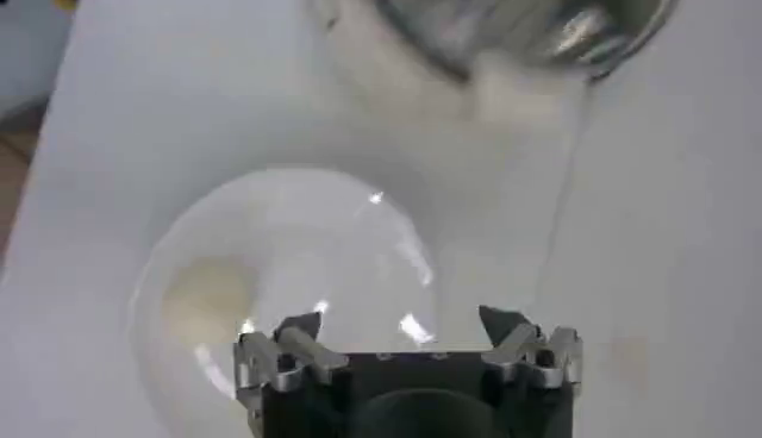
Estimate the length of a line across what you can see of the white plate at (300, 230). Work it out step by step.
True span ≈ 29.8 cm
Edges: (137, 361), (410, 222)
Span in pixels = √((410 - 137)² + (361 - 222)²) = 306 px
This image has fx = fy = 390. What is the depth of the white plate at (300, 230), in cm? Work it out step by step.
Depth = focal length · true span / span in pixels = 390 · 29.8 / 306 = 38.0 cm
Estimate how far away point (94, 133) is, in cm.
34.1
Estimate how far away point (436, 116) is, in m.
0.473
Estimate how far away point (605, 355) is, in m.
0.460
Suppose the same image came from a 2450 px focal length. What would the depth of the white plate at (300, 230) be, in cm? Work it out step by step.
Depth = focal length · true span / span in pixels = 2450 · 29.8 / 306 = 238.6 cm
